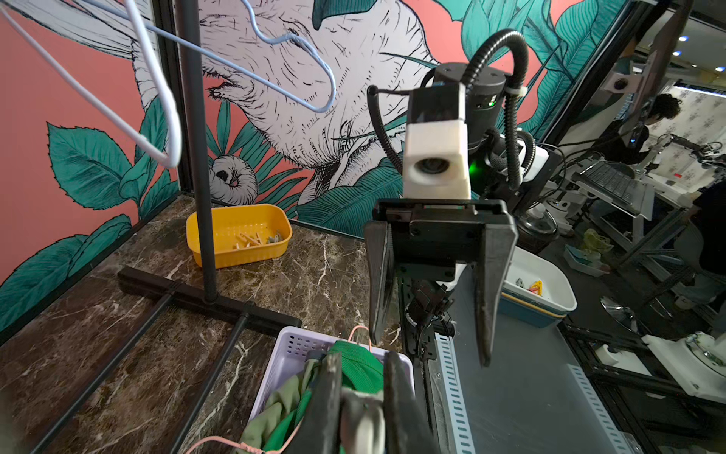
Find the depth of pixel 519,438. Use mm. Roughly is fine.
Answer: Somewhere near 508 millimeters.
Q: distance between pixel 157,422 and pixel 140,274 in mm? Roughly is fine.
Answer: 271 millimeters or so.
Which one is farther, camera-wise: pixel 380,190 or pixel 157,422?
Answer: The more distant is pixel 380,190.
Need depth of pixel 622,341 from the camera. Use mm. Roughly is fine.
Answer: I'd say 774 millimeters.
